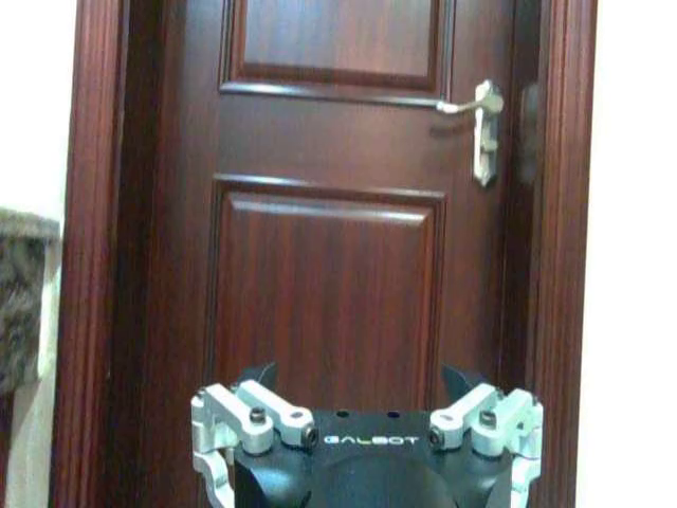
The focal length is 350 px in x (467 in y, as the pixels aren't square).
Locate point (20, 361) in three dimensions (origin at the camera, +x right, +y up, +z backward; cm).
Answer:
(-46.3, -10.9, -49.9)

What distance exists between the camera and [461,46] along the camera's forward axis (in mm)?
637

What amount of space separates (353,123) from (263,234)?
0.224m

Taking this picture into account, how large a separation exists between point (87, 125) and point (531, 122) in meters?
0.703

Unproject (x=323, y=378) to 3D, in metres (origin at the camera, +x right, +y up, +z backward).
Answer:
(-0.036, -0.161, -0.629)

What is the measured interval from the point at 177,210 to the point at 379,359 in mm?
418

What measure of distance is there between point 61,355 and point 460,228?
666 mm

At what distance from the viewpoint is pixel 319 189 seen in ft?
2.070

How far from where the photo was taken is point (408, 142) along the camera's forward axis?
2.079 feet

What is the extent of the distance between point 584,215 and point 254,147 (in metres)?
0.544

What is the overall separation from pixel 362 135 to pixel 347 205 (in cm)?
10.0

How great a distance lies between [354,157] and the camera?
2.076 ft

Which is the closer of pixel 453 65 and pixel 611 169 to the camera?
pixel 611 169

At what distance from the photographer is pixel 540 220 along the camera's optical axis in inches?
21.00

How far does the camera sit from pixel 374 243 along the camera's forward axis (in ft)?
2.073

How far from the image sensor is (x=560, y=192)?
521 millimetres

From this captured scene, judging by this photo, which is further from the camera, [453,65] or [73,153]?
[453,65]

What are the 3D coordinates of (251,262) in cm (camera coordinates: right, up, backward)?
(-16.6, -0.4, -63.0)

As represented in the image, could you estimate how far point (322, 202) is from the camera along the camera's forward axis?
0.631 metres

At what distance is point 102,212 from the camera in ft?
1.738
